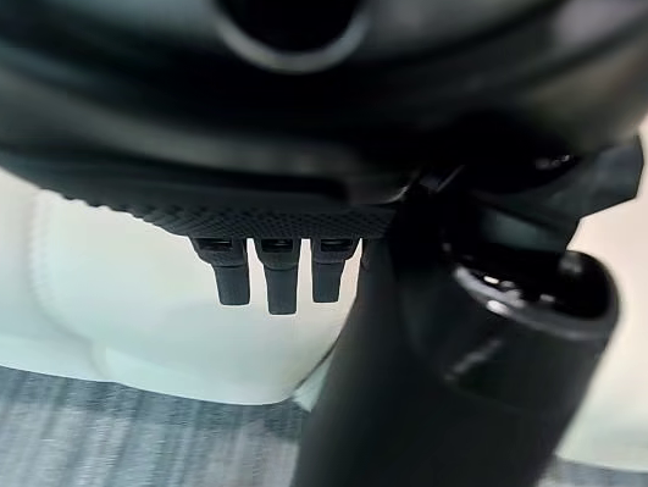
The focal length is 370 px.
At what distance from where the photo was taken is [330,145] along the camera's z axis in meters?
0.06

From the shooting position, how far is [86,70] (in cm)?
4.6

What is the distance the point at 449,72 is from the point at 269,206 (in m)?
0.04

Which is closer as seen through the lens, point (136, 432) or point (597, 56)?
point (597, 56)

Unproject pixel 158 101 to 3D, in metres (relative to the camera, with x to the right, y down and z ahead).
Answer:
(-0.021, -0.018, 0.049)

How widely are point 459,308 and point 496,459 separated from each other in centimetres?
2.8

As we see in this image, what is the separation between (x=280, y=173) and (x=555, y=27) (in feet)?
0.13

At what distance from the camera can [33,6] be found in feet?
0.14

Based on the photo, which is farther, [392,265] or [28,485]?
[28,485]

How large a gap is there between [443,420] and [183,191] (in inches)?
2.30

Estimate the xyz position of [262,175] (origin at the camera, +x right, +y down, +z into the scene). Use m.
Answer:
(-0.010, -0.011, 0.059)

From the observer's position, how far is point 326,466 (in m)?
0.07

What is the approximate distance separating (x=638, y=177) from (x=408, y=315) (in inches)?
1.73

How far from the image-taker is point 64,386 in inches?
21.99

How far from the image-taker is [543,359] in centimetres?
5.5

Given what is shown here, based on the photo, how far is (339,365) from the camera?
0.08 meters

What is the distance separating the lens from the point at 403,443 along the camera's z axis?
2.51 inches

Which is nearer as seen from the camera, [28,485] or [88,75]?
[88,75]

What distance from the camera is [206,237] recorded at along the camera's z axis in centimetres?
9.3

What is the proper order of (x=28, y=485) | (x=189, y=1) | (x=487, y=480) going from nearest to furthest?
1. (x=189, y=1)
2. (x=487, y=480)
3. (x=28, y=485)

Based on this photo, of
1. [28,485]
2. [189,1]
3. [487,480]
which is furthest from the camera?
[28,485]

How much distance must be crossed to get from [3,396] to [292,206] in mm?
719

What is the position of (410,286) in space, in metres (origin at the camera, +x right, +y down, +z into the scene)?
(0.014, 0.007, 0.061)
